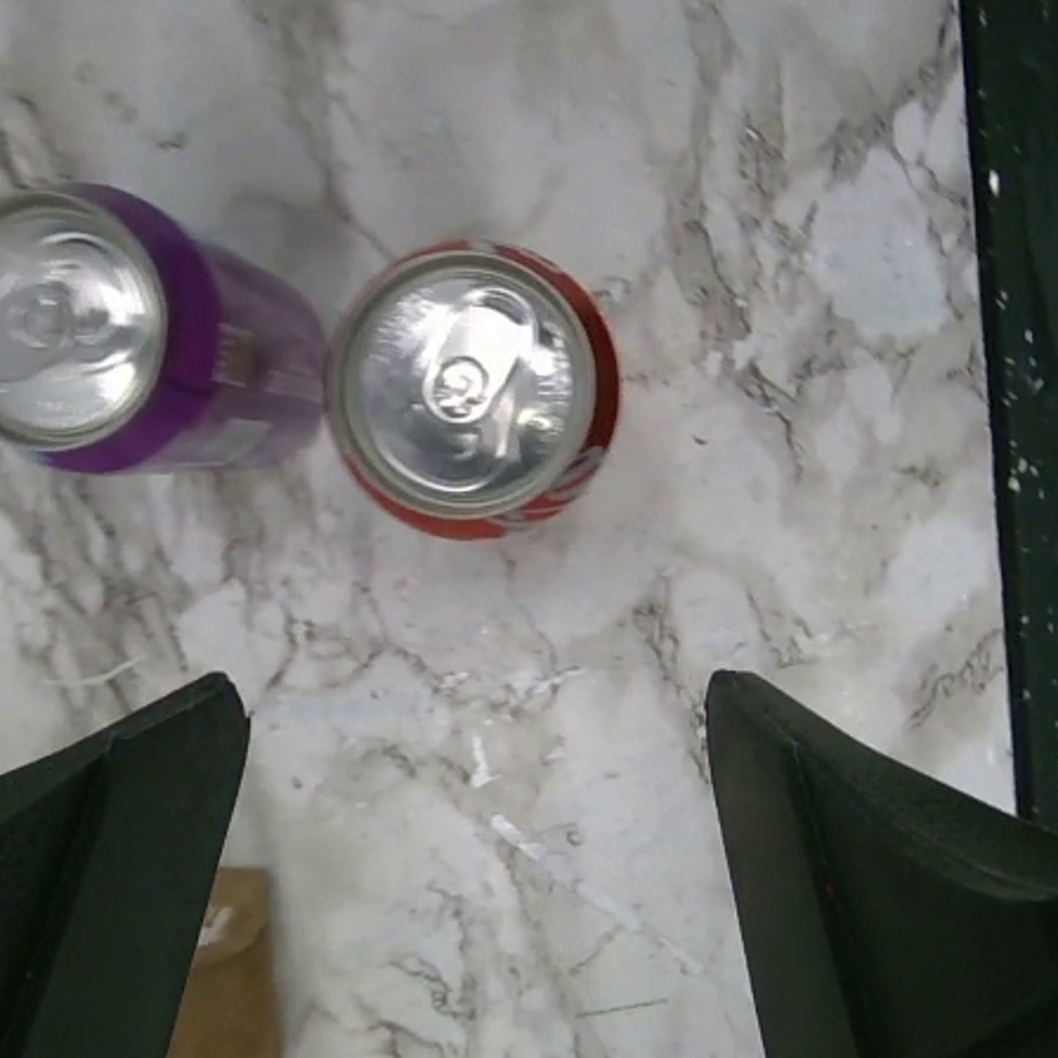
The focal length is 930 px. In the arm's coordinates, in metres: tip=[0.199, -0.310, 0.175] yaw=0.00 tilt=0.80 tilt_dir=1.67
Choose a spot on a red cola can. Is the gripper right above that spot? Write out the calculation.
Red cola can: pixel (475, 371)
Spot straight below the gripper: (543, 598)
Gap right in the image ≈ -0.006 m
Gap up in the image ≈ 0.058 m
Image right, in the arm's axes = (cos(yaw), sin(yaw)) = (cos(0.00), sin(0.00)) = (1.000, 0.000)
Image up, in the arm's axes = (-sin(yaw), cos(yaw)) = (0.000, 1.000)
Move = gap right × image right + gap up × image up = -0.006 × (1.000, 0.000) + 0.058 × (0.000, 1.000) = (-0.006, 0.058) m
Target = tip + move = (0.199, -0.310) + (-0.006, 0.058) = (0.193, -0.252) m
Distance to move = √((-0.006)² + 0.058²) = 0.058 m
Lined up (within 0.02 m)? 0.058 ≥ 0.02, so no
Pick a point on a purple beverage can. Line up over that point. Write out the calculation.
Purple beverage can: pixel (114, 343)
Spot straight below the gripper: (543, 598)
Gap right in the image ≈ -0.083 m
Gap up in the image ≈ 0.065 m
Image right, in the arm's axes = (cos(yaw), sin(yaw)) = (cos(0.00), sin(0.00)) = (1.000, 0.000)
Image up, in the arm's axes = (-sin(yaw), cos(yaw)) = (0.000, 1.000)
Move = gap right × image right + gap up × image up = -0.083 × (1.000, 0.000) + 0.065 × (0.000, 1.000) = (-0.083, 0.065) m
Target = tip + move = (0.199, -0.310) + (-0.083, 0.065) = (0.116, -0.245) m
Distance to move = √((-0.083)² + 0.065²) = 0.105 m
Lined up before moving (within 0.02 m)? 0.105 ≥ 0.02, so no
